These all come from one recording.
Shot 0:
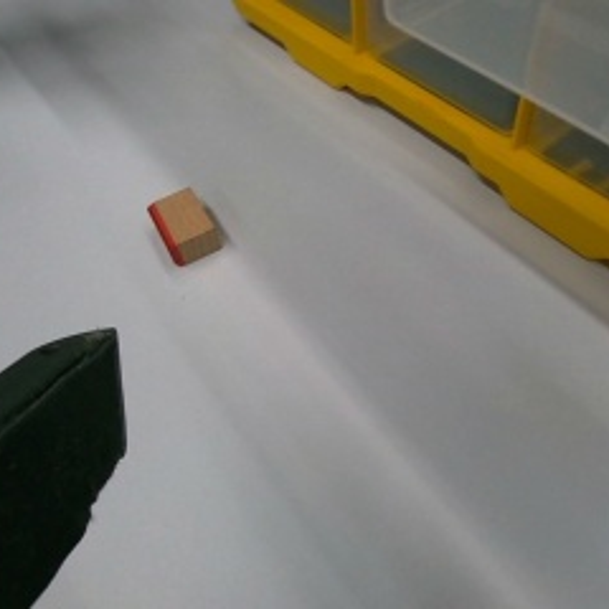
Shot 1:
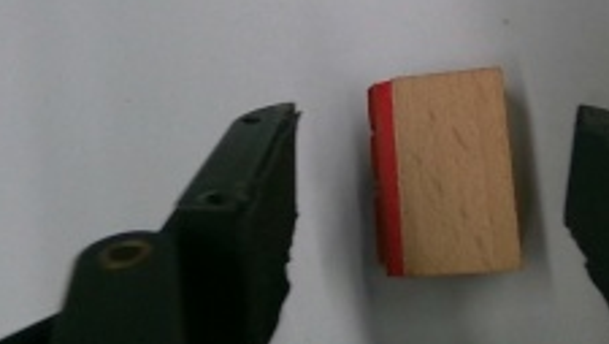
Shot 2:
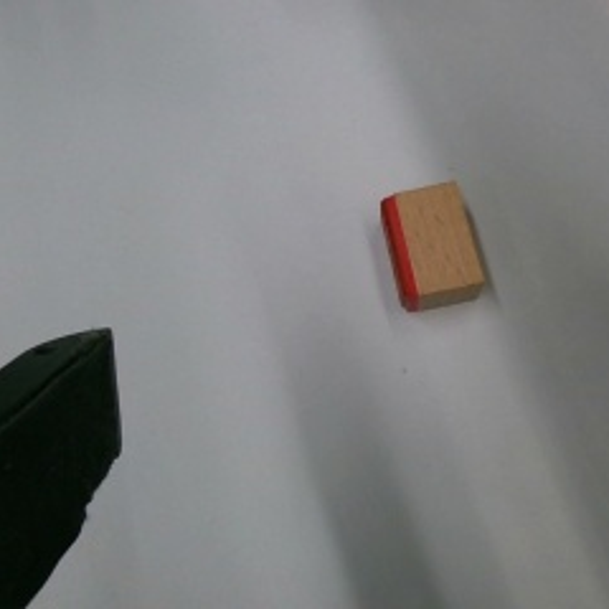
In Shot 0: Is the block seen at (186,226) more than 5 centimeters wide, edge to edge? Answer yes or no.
no
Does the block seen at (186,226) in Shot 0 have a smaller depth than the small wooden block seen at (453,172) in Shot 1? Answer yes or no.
no
